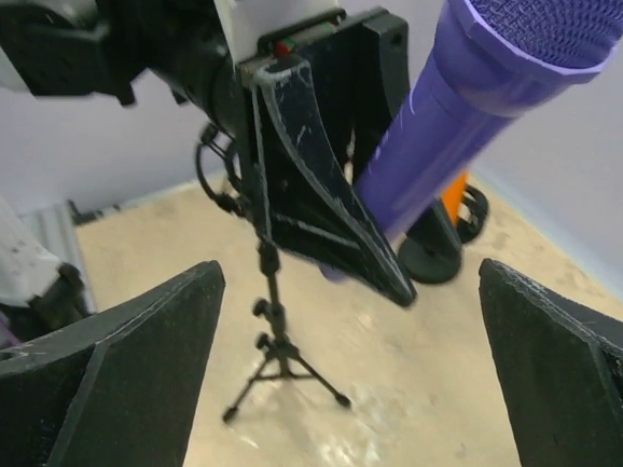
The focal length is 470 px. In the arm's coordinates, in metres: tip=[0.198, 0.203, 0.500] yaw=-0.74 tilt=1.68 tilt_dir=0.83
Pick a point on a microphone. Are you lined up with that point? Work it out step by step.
Microphone: at (490, 79)
Going straight down, the gripper lands: below the image
Error right in the image ≈ 0.037 m
Error up in the image ≈ 0.022 m
Image right, in the arm's axes = (cos(yaw), sin(yaw)) = (cos(-0.74), sin(-0.74)) = (0.738, -0.674)
Image up, in the arm's axes = (-sin(yaw), cos(yaw)) = (0.674, 0.738)
Move = error right × image right + error up × image up = 0.037 × (0.738, -0.674) + 0.022 × (0.674, 0.738) = (0.042, -0.009) m
New position = tip + move = (0.198, 0.203) + (0.042, -0.009) = (0.240, 0.194) m
Length of the move = √(0.042² + (-0.009)²) = 0.043 m
Lined up (within 0.02 m)? 0.043 ≥ 0.02, so no
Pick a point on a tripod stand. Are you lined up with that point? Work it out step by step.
Tripod stand: at (277, 327)
Going straight down, the gripper lands: below the image
Error right in the image ≈ -0.079 m
Error up in the image ≈ 0.226 m
Image right, in the arm's axes = (cos(yaw), sin(yaw)) = (cos(-0.74), sin(-0.74)) = (0.738, -0.674)
Image up, in the arm's axes = (-sin(yaw), cos(yaw)) = (0.674, 0.738)
Move = error right × image right + error up × image up = -0.079 × (0.738, -0.674) + 0.226 × (0.674, 0.738) = (0.094, 0.220) m
New position = tip + move = (0.198, 0.203) + (0.094, 0.220) = (0.292, 0.423) m
Length of the move = √(0.094² + 0.220²) = 0.239 m
Lined up (within 0.02 m)? 0.239 ≥ 0.02, so no
